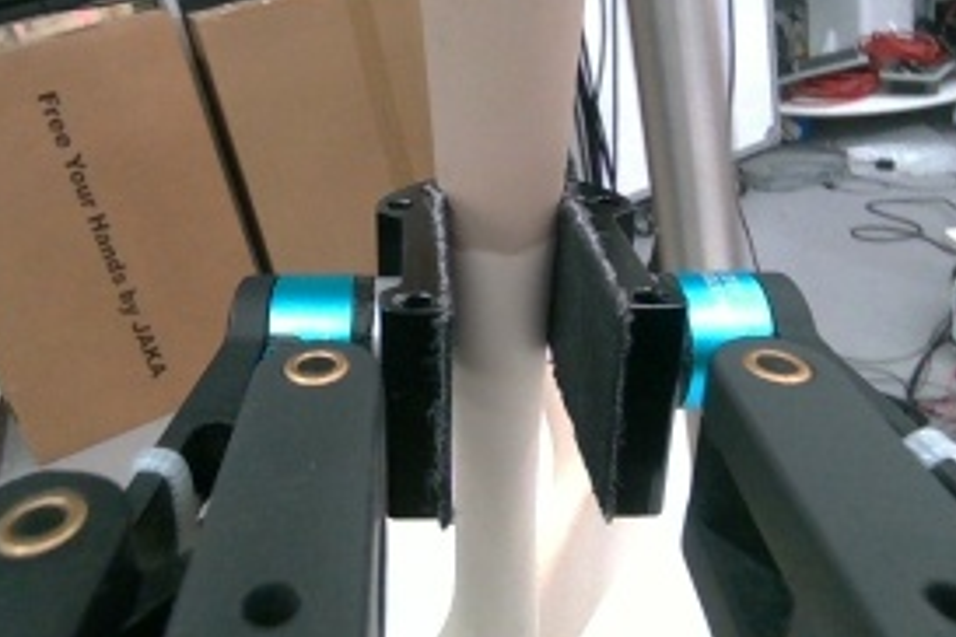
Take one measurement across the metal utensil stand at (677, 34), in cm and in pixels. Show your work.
Real size ≈ 1.9 cm
Edges: (635, 39), (722, 29)
Size in pixels = sqrt((722 - 635)^2 + (39 - 29)^2) = 88 px
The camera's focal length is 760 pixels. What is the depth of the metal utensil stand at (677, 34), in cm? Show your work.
Distance = focal length * real size / size in pixels = 760 * 1.9 / 88 = 16.4 cm
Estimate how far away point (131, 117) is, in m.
1.649
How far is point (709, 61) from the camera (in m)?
0.168
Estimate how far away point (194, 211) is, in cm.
174.8
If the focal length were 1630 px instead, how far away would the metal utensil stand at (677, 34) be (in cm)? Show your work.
Distance = focal length * real size / size in pixels = 1630 * 1.9 / 88 = 35.2 cm
